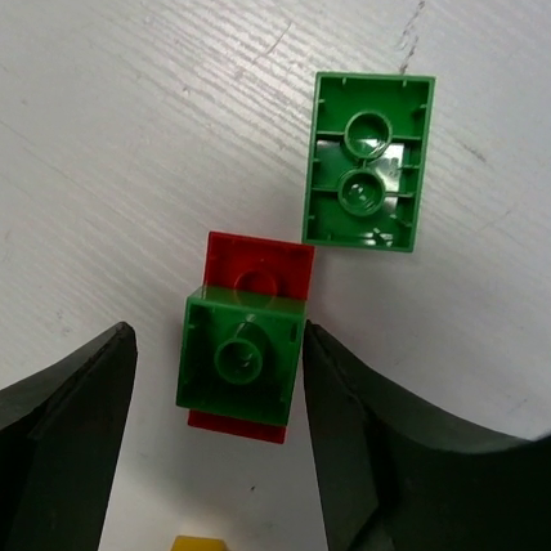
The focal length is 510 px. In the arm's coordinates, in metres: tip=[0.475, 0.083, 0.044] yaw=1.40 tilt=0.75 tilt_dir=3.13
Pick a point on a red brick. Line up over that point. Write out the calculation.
Red brick: at (261, 272)
Spot straight below the gripper: (218, 335)
Offset right in the picture: about 0.012 m
Offset up in the picture: about 0.017 m
Picture right, in the arm's axes = (cos(yaw), sin(yaw)) = (cos(1.40), sin(1.40)) = (0.170, 0.985)
Picture up, in the arm's axes = (-sin(yaw), cos(yaw)) = (-0.985, 0.170)
Move = offset right * picture right + offset up * picture up = 0.012 * (0.170, 0.985) + 0.017 * (-0.985, 0.170) = (-0.015, 0.015) m
Target = tip + move = (0.475, 0.083) + (-0.015, 0.015) = (0.460, 0.098) m
Distance to move = sqrt((-0.015)^2 + 0.015^2) = 0.021 m
Lined up before moving (within 0.02 m)? 0.021 >= 0.02, so no
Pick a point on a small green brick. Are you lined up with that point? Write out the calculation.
Small green brick: at (240, 355)
Spot straight below the gripper: (218, 335)
Offset right in the picture: about 0.008 m
Offset up in the picture: about -0.005 m
Picture right, in the arm's axes = (cos(yaw), sin(yaw)) = (cos(1.40), sin(1.40)) = (0.170, 0.985)
Picture up, in the arm's axes = (-sin(yaw), cos(yaw)) = (-0.985, 0.170)
Move = offset right * picture right + offset up * picture up = 0.008 * (0.170, 0.985) + (-0.005) * (-0.985, 0.170) = (0.006, 0.007) m
Target = tip + move = (0.475, 0.083) + (0.006, 0.007) = (0.481, 0.090) m
Distance to move = sqrt(0.006^2 + 0.007^2) = 0.009 m
Lined up (within 0.02 m)? 0.009 < 0.02, so yes
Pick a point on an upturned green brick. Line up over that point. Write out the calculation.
Upturned green brick: at (368, 160)
Spot straight below the gripper: (218, 335)
Offset right in the picture: about 0.043 m
Offset up in the picture: about 0.051 m
Picture right, in the arm's axes = (cos(yaw), sin(yaw)) = (cos(1.40), sin(1.40)) = (0.170, 0.985)
Picture up, in the arm's axes = (-sin(yaw), cos(yaw)) = (-0.985, 0.170)
Move = offset right * picture right + offset up * picture up = 0.043 * (0.170, 0.985) + 0.051 * (-0.985, 0.170) = (-0.043, 0.051) m
Target = tip + move = (0.475, 0.083) + (-0.043, 0.051) = (0.432, 0.134) m
Distance to move = sqrt((-0.043)^2 + 0.051^2) = 0.067 m
Lined up before moving (within 0.02 m)? 0.067 >= 0.02, so no
